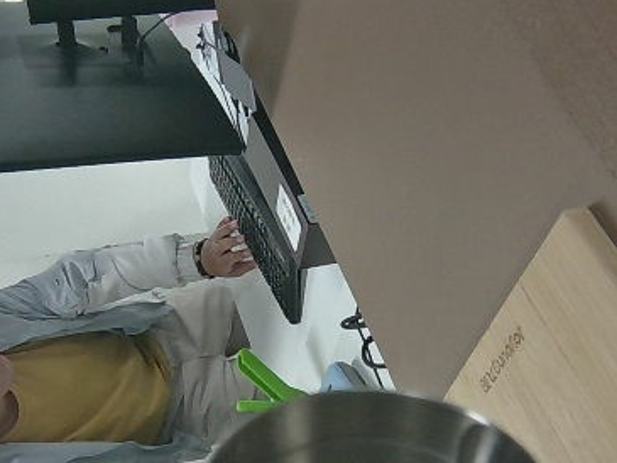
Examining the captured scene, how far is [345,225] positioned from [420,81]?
0.655 ft

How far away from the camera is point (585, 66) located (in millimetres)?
428

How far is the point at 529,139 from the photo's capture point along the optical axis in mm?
479

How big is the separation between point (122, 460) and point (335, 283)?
0.713 meters

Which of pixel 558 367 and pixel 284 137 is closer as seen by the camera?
pixel 558 367

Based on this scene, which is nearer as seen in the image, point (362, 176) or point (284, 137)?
point (362, 176)

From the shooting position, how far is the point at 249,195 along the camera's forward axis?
125.2cm

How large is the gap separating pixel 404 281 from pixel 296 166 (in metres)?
0.246

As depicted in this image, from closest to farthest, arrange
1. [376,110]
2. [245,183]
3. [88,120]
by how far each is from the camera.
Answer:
[376,110]
[88,120]
[245,183]

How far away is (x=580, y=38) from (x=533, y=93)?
0.163 ft

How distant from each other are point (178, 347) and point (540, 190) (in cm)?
143.0

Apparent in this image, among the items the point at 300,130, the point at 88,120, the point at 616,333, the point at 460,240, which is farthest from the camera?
the point at 88,120

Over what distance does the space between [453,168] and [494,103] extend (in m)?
0.068

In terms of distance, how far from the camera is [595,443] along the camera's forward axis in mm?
432

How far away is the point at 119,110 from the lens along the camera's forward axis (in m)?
0.933

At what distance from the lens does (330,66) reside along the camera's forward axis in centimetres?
73.3

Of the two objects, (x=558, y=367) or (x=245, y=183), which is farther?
(x=245, y=183)

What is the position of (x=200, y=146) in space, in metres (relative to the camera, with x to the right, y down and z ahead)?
(-0.124, -0.097, 0.906)

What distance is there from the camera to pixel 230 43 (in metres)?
1.167

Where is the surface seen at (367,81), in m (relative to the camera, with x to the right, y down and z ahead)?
(0.049, -0.124, 0.668)

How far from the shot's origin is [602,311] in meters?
0.415

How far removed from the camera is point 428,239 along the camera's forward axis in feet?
2.003

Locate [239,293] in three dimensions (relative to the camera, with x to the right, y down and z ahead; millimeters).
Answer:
(-138, 123, 1561)
